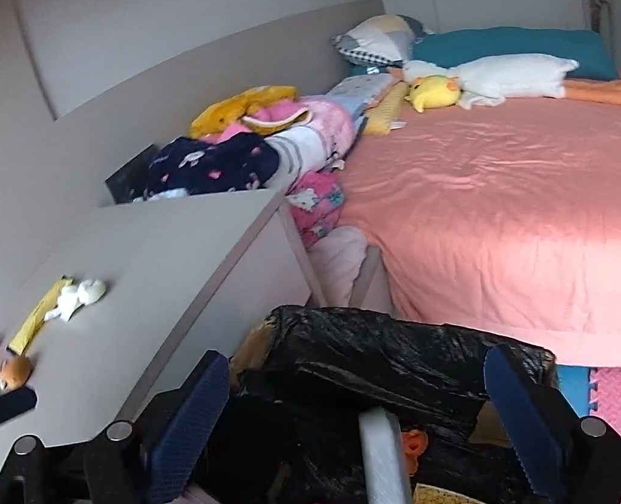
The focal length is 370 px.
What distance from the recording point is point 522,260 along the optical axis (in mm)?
693

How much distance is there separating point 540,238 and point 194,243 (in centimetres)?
66.3

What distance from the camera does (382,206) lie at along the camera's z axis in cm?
87.1

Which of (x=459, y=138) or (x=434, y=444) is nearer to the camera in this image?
(x=434, y=444)

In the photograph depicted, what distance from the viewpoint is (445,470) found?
389mm

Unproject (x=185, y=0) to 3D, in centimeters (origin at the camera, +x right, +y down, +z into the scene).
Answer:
(-38.3, -71.3, 84.5)

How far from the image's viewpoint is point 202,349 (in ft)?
1.175

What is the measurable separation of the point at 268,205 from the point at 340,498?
15.14 inches

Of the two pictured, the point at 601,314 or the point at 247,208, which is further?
the point at 601,314

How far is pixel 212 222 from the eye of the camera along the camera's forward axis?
18.18 inches

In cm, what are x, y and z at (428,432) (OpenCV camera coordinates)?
(15.1, 24.1, 43.4)

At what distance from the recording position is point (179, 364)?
33.0 centimetres

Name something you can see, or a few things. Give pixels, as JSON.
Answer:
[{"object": "long white carton", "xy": [389, 494]}]

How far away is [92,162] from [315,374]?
648 millimetres

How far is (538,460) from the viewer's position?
0.064 metres

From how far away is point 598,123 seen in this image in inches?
35.54

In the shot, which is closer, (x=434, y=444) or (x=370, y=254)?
(x=434, y=444)

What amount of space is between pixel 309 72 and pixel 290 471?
1.479 meters
